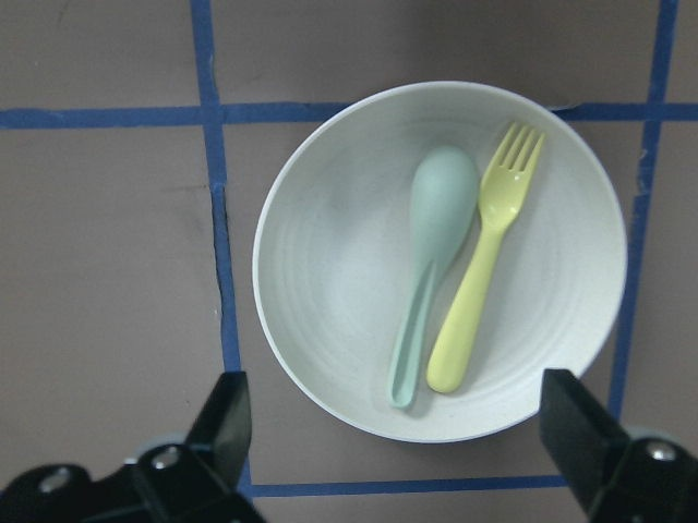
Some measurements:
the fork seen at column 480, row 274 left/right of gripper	right
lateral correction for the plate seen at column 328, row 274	left
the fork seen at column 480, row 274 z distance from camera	29 centimeters
